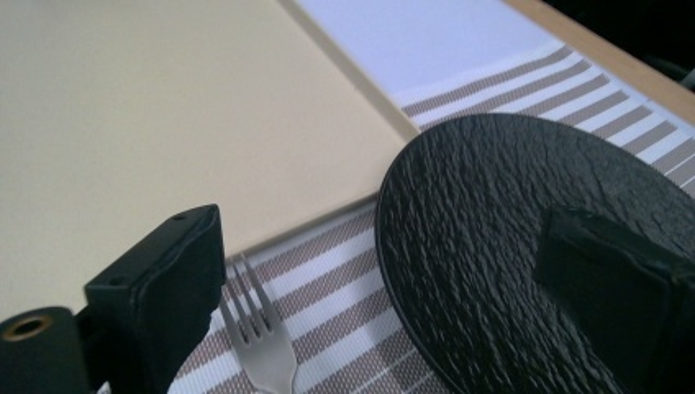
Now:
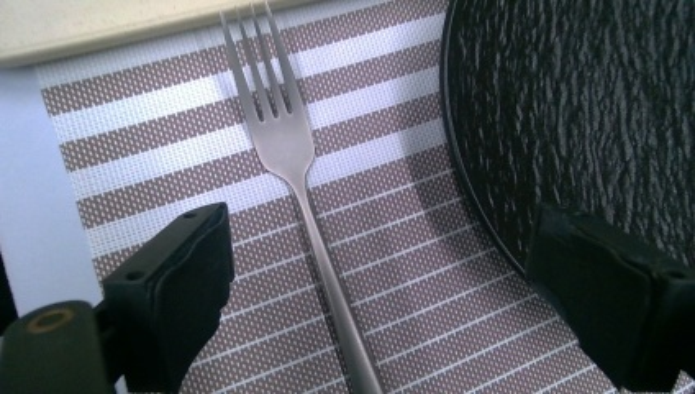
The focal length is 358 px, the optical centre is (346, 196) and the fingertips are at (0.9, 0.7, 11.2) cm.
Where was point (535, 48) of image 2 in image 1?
[448, 236]
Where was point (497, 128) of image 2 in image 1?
[440, 303]
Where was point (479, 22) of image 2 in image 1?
[400, 229]
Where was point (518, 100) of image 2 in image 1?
[450, 276]
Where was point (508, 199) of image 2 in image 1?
[470, 361]
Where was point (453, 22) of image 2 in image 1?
[380, 233]
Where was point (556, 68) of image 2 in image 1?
[470, 245]
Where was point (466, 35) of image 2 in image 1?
[393, 240]
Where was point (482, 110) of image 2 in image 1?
[423, 292]
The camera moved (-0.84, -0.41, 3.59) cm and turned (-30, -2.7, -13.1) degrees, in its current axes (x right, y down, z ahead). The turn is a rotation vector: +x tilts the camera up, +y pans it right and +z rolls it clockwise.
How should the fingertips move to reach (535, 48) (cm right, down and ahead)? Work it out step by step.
In image 1: (448, 236)
Lens distortion: small
With the camera's turn undone = (448, 236) rotated by (30, 2.7, 13.1) degrees = (484, 68)
Parallax in x = 484 - 535 = -51 px
Pixels from centre = 484 - 346 = 138 px
Depth = (focal length · move right - pixels from centre · move ahead) / parallax = (358 · (-0.84) - 138 · 3.59) / (-51) = (-300.72 - 495.42) / (-51) = -796.14 / (-51) = 15.6 cm
Right of the camera = (x - centre x) · depth / focal length = (535 - 346) · 15.6 / 358 = 8.2 cm
Down from the camera = (y - centre y) · depth / focal length = (48 - 196) · 15.6 / 358 = -6.4 cm
From the fingertips = (right, down, depth) - fingertips = (8.2, -6.4, 15.6) - (0.9, 0.7, 11.2) = (7.3, -7.1, 4.4) cm
Between the fingers? no
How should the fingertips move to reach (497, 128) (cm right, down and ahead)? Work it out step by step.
In image 1: (440, 303)
Lens distortion: small
With the camera's turn undone = (440, 303) rotated by (30, 2.7, 13.1) degrees = (450, 133)
Parallax in x = 450 - 497 = -47 px
Pixels from centre = 450 - 346 = 104 px
Depth = (focal length · move right - pixels from centre · move ahead) / parallax = (358 · (-0.84) - 104 · 3.59) / (-47) = (-300.72 - 373.36) / (-47) = -674.08 / (-47) = 14.3 cm
Right of the camera = (x - centre x) · depth / focal length = (497 - 346) · 14.3 / 358 = 6.0 cm
Down from the camera = (y - centre y) · depth / focal length = (128 - 196) · 14.3 / 358 = -2.7 cm
From the fingertips = (right, down, depth) - fingertips = (6.0, -2.7, 14.3) - (0.9, 0.7, 11.2) = (5.1, -3.4, 3.1) cm
Between the fingers? no
